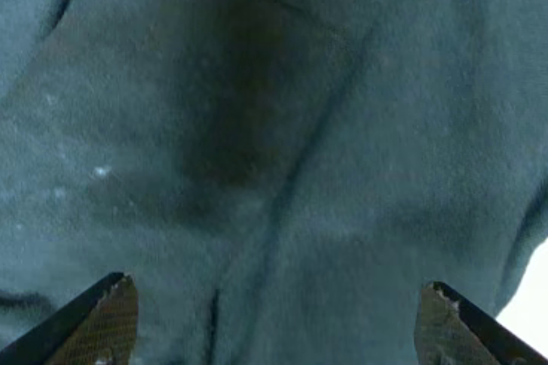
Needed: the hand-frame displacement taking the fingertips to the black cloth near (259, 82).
0.2 inches left; 1.1 inches up; 1.9 inches forward.
